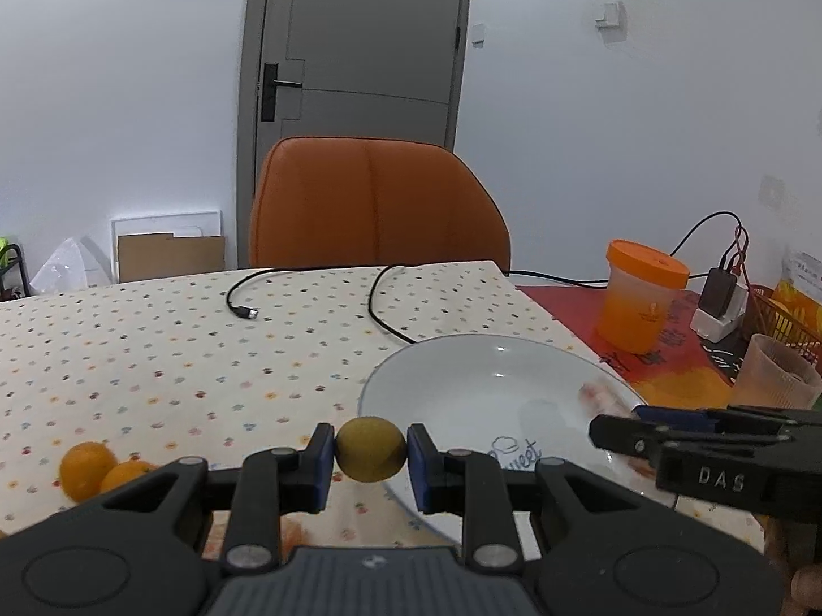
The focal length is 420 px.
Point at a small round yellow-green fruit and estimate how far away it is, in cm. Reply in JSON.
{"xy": [371, 450], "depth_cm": 14.2}
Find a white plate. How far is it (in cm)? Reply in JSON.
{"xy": [468, 375], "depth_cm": 30.8}
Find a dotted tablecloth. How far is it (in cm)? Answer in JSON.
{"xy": [124, 352], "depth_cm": 32.2}
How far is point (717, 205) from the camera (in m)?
0.619
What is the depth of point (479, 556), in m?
0.060
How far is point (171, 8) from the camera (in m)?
1.085
